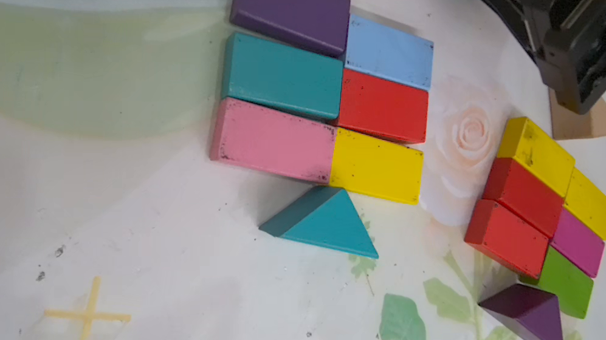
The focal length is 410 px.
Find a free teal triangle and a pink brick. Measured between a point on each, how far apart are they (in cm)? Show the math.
Free teal triangle: pixel (318, 220), depth ≈ 19.3 cm
Pink brick: pixel (262, 139), depth ≈ 19.6 cm
Difference across the image ≈ 4.5 cm
Depth difference = 19.6 − 19.3 = 0.3 cm
Distance = √(difference across the image² + depth difference²) = √(4.5² + 0.3²) = 4.5 cm
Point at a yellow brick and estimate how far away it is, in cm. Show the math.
Pixel: (375, 167)
Opposite edges: (371, 195), (383, 140)
Apparent size = √((383 − 371)² + (195 − 140)²) = 56 px
Physical size ≈ 2.9 cm
Depth = focal length × physical size / apparent size = 410 × 2.9 / 56 = 21.2 cm
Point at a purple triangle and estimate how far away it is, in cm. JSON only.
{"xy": [525, 308], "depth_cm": 25.9}
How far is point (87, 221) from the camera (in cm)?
17.6
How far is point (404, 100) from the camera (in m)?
0.233
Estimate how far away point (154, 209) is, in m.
0.188
